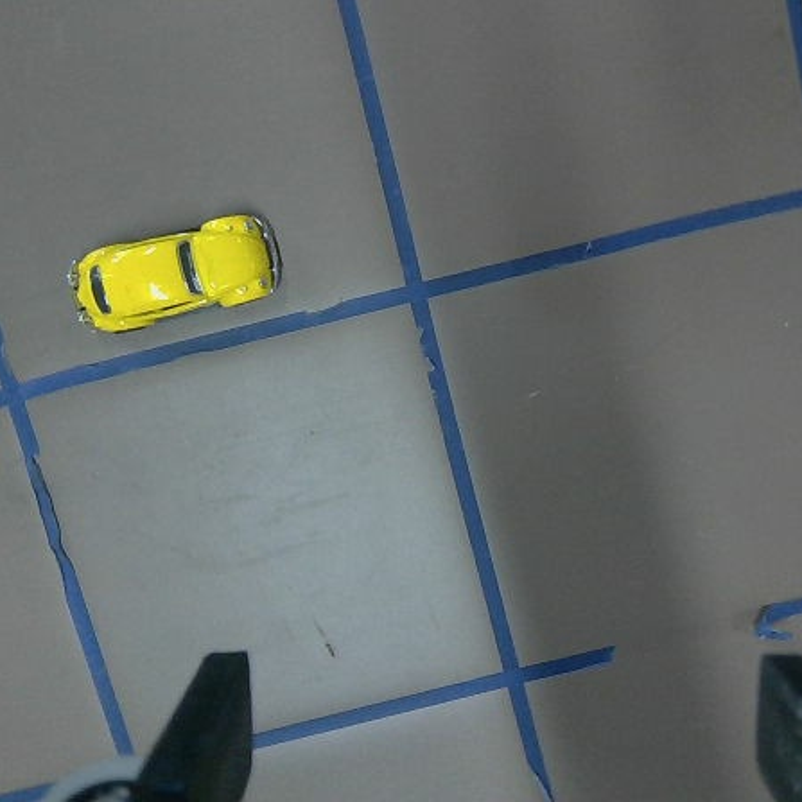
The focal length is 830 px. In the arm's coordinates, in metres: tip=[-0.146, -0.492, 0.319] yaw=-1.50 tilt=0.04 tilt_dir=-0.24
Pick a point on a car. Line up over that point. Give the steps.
Car: at (223, 262)
Where the gripper would land: (452, 431)
Error right in the image ≈ -0.120 m
Error up in the image ≈ 0.099 m
Image right, in the arm's axes = (cos(yaw), sin(yaw)) = (cos(-1.50), sin(-1.50)) = (0.071, -0.997)
Image up, in the arm's axes = (-sin(yaw), cos(yaw)) = (0.997, 0.071)
Move = error right * image right + error up * image up = -0.120 * (0.071, -0.997) + 0.099 * (0.997, 0.071) = (0.090, 0.127) m
Target = tip + move = (-0.146, -0.492) + (0.090, 0.127) = (-0.056, -0.365) m
Distance to move = sqrt(0.090^2 + 0.127^2) = 0.156 m
Lined up already (within 0.02 m)? 0.156 >= 0.02, so no
